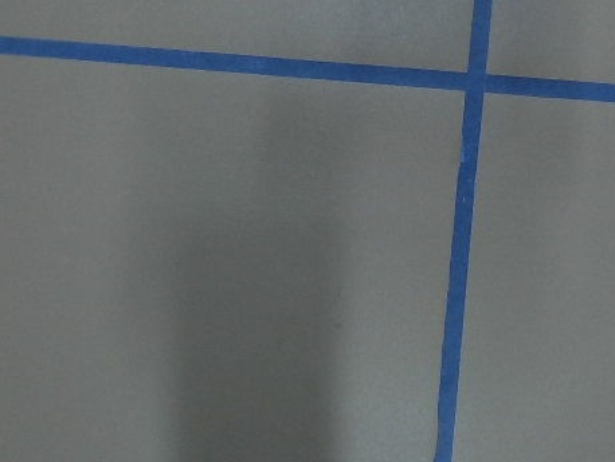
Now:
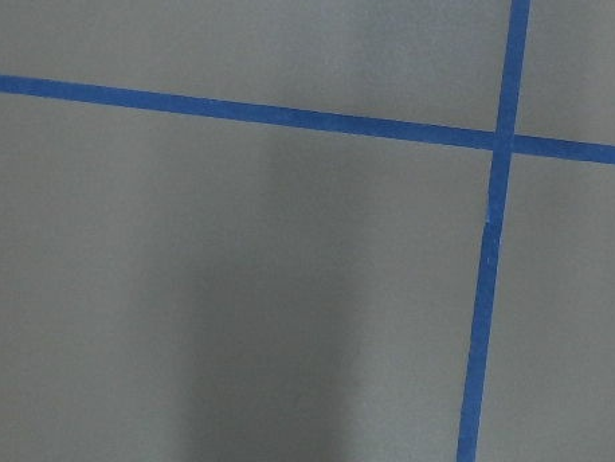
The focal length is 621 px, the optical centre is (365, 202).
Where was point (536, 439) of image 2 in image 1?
[517, 372]
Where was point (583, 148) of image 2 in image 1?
[554, 85]
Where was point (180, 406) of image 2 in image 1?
[168, 354]
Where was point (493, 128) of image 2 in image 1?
[465, 68]
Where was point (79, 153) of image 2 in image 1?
[56, 110]
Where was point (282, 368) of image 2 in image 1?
[266, 313]
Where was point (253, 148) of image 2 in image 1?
[228, 98]
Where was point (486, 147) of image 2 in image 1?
[459, 87]
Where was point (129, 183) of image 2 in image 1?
[107, 137]
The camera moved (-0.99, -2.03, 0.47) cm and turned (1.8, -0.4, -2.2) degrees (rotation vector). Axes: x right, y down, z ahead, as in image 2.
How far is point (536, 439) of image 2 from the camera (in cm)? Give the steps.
Match in image 1: (517, 372)
Lens distortion: small
Without the rotation = (517, 372) rotated by (-1.8, 0.4, 2.2) degrees = (516, 399)
Parallax in y = 399 - 439 = -40 px
Pixels from centre = 399 - 202 = 197 px
Depth = (focal length × move down - pixels from centre × move ahead) / parallax = (621 × (-2.03) - 197 × 0.47) / (-40) = (-1260.63 - 92.59) / (-40) = -1353.22 / (-40) = 33.8 cm
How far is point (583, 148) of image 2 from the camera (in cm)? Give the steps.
Match in image 1: (554, 85)
Lens distortion: small
Without the rotation = (554, 85) rotated by (-1.8, 0.4, 2.2) degrees = (562, 112)
Parallax in y = 112 - 148 = -36 px
Pixels from centre = 112 - 202 = -90 px
Depth = (focal length × move down - pixels from centre × move ahead) / parallax = (621 × (-2.03) - (-90) × 0.47) / (-36) = (-1260.63 - (-42.3)) / (-36) = -1218.33 / (-36) = 33.8 cm
